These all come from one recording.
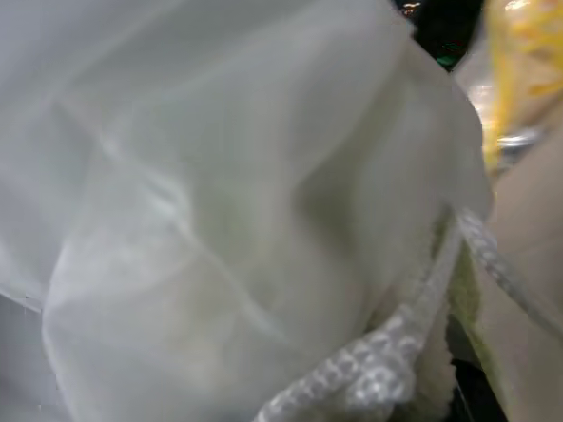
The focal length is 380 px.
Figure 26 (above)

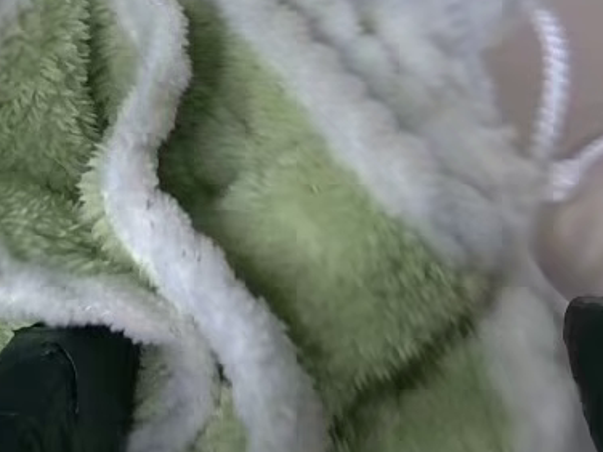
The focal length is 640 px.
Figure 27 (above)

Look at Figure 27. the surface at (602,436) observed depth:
81 mm
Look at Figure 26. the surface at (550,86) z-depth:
280 mm
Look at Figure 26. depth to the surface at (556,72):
273 mm
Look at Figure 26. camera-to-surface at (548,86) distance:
280 mm
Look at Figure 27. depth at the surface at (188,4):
95 mm
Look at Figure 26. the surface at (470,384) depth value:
58 mm
